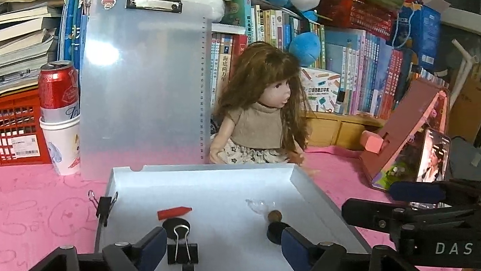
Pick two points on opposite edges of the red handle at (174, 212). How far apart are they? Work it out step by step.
True span ≈ 4.7 cm
Endpoints: (157, 216), (192, 208)
Span in pixels = √((192 - 157)² + (216 - 208)²) = 36 px
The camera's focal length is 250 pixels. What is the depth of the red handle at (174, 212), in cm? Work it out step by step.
Depth = focal length × true span / span in pixels = 250 × 4.7 / 36 = 32.6 cm
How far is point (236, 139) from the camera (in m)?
0.459
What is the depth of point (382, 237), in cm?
33.0
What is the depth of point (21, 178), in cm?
33.7
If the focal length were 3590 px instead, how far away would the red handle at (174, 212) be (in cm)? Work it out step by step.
Depth = focal length × true span / span in pixels = 3590 × 4.7 / 36 = 468.7 cm
